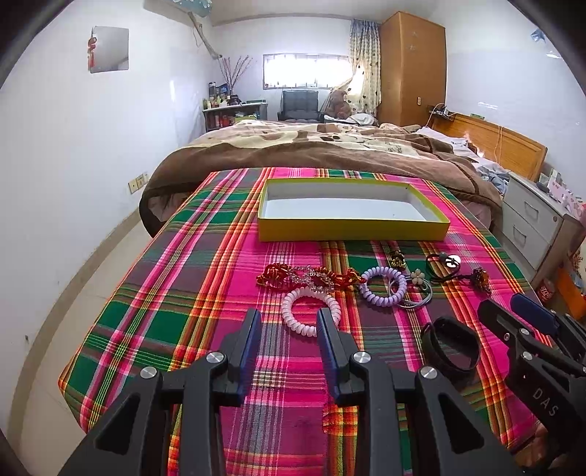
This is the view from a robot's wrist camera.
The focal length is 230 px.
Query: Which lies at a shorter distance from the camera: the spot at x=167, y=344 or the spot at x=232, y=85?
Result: The spot at x=167, y=344
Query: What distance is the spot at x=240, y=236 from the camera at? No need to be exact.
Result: 0.30 m
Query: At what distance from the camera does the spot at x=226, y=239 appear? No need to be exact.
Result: 0.29 m
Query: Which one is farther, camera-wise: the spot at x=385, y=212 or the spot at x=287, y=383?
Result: The spot at x=385, y=212
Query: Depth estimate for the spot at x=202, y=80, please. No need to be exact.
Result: 1.97 m
